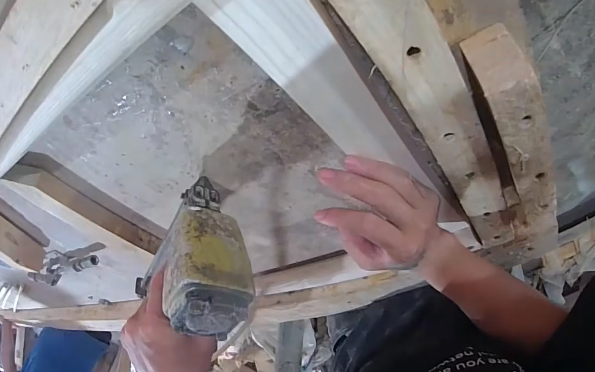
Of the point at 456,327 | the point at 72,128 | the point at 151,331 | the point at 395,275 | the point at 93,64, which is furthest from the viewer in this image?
the point at 395,275

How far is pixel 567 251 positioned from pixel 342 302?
6.820 ft

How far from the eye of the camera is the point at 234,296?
0.824 ft

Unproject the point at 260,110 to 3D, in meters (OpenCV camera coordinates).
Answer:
(-0.030, -0.061, 0.301)

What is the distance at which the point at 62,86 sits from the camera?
0.717 ft

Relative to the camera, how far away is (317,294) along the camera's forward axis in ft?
1.858

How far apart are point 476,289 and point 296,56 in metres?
0.296

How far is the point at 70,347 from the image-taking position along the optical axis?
117.3 centimetres

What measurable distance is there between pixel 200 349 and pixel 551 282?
2519 millimetres

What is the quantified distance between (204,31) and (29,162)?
11.80 inches

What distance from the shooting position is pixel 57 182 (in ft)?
1.288

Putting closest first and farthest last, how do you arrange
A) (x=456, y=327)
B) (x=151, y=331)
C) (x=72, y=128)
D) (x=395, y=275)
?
1. (x=151, y=331)
2. (x=72, y=128)
3. (x=456, y=327)
4. (x=395, y=275)

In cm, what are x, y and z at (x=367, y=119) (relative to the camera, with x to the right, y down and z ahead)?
(5.2, -4.8, 27.2)

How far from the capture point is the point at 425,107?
0.772ft

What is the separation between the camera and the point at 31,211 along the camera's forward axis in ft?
1.647

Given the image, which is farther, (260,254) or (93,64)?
(260,254)

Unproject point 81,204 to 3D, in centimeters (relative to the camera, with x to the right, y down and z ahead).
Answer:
(-27.1, 3.0, 42.0)

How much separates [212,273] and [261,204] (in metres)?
0.174

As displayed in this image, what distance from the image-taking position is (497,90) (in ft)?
0.680

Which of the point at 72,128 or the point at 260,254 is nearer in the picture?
the point at 72,128

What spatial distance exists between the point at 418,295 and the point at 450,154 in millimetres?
297

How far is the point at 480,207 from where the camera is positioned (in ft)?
1.141
